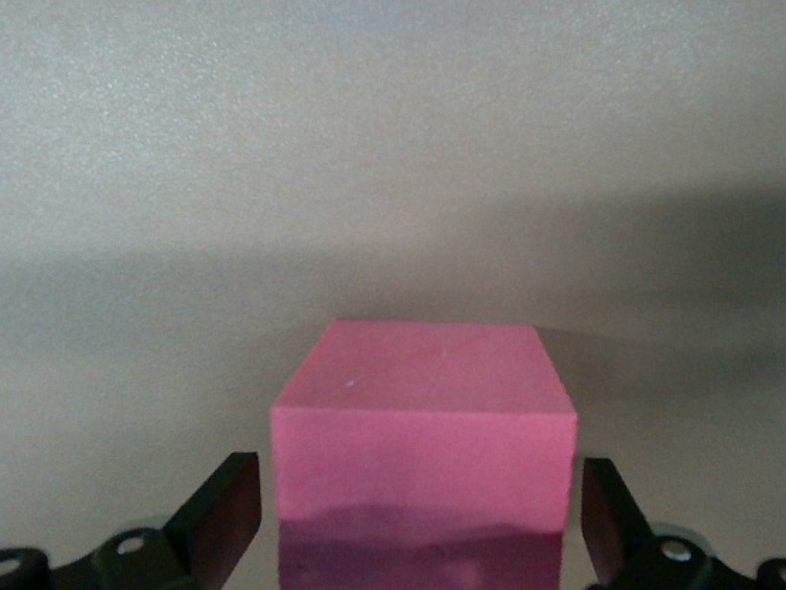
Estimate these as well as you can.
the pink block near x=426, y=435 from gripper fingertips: 67 mm.
